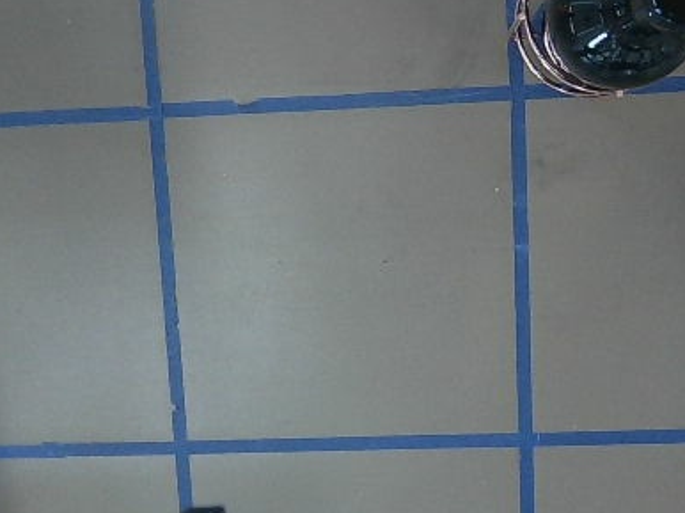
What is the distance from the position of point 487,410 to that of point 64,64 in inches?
14.72

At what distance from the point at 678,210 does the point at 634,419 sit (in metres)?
0.15

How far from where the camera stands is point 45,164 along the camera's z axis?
58.5 cm

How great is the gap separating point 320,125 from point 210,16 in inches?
4.03

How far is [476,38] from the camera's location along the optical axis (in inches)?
20.72

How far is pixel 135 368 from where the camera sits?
60.2 cm

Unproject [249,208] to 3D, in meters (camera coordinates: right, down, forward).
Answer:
(-0.063, -0.033, 0.569)

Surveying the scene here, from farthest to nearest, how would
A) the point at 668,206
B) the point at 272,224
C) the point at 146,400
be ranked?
the point at 146,400 → the point at 272,224 → the point at 668,206

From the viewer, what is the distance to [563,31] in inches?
14.76

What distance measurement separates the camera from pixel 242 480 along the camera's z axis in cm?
60.6

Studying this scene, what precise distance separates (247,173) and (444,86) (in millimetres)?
146

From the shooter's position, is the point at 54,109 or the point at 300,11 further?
the point at 54,109

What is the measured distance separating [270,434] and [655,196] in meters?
0.31

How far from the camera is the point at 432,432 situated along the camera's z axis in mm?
579

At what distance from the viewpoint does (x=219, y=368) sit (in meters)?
0.59

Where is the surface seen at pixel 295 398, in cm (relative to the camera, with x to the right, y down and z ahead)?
(-3.2, 10.0, 58.9)

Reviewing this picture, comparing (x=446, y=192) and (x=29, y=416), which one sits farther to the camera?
(x=29, y=416)

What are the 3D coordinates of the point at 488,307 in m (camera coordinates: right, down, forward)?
(0.100, 0.035, 0.557)

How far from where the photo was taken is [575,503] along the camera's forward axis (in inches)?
22.53

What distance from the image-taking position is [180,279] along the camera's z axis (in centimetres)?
58.5

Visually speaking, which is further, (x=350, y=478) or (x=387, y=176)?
(x=350, y=478)

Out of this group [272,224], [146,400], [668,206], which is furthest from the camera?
[146,400]

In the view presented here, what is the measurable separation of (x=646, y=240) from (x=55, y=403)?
1.414 feet
